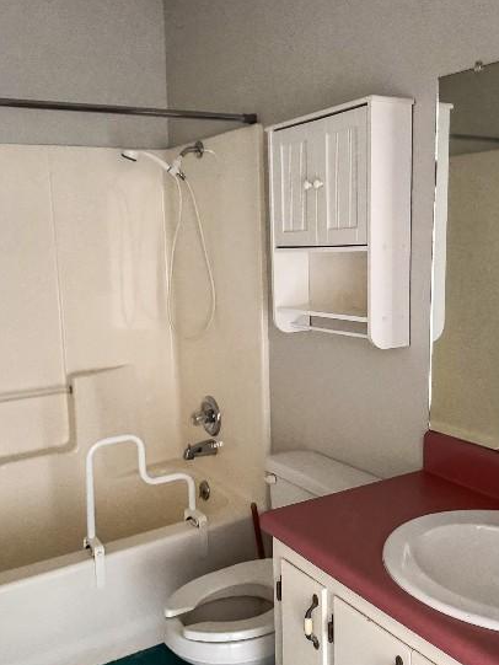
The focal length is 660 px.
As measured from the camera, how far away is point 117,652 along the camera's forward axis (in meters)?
2.37

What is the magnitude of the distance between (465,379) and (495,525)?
413mm

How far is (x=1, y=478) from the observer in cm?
277

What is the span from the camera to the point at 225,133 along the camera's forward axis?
8.46ft

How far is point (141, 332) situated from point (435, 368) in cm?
166

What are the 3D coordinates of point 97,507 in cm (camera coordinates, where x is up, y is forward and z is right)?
(-77, 290, -67)

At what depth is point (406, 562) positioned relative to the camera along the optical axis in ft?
4.32

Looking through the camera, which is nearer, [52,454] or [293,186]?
[293,186]

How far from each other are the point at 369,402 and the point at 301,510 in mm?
569

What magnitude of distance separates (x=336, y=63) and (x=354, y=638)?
164 cm

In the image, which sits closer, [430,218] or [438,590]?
[438,590]

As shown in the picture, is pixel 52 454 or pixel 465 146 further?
pixel 52 454

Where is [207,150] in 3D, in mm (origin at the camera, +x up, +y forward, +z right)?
(733, 2675, -171)

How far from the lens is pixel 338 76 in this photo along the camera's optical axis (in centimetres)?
207

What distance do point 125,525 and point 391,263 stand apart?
1.80 metres

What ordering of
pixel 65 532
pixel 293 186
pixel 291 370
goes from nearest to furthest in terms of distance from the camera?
1. pixel 293 186
2. pixel 291 370
3. pixel 65 532

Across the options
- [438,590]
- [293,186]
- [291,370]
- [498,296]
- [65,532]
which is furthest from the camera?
[65,532]

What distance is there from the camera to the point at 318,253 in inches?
84.3

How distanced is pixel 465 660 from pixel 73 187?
245 cm

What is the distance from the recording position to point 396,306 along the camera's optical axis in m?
1.84

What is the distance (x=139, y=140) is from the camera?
311 cm

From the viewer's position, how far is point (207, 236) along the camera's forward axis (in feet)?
9.12

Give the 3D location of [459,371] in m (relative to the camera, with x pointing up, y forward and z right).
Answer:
(-0.11, 1.75, 0.56)
